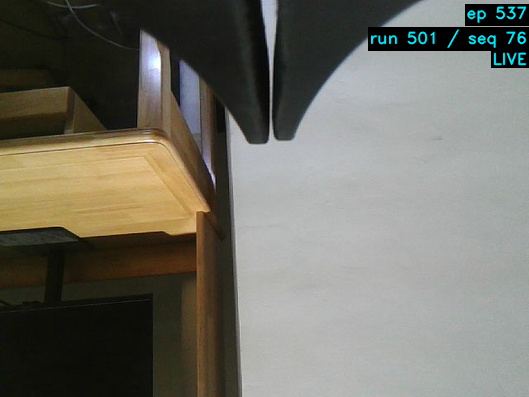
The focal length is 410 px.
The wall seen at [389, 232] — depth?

Its depth is about 83.6 cm.

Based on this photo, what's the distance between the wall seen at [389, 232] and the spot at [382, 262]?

My estimate is 6.5 cm.

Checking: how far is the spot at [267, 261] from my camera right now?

About 82.3 cm from the camera.

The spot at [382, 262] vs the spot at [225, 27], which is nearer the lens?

Going with the spot at [225, 27].

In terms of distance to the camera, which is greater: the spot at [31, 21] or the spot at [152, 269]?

The more distant is the spot at [31, 21].

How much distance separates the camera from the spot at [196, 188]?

Approximately 76.1 cm.

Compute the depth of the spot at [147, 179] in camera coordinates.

It's 69.0 cm away.

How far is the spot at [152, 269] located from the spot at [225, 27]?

Close to 104.8 cm.

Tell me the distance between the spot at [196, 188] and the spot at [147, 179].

Somewhere around 9.9 cm.

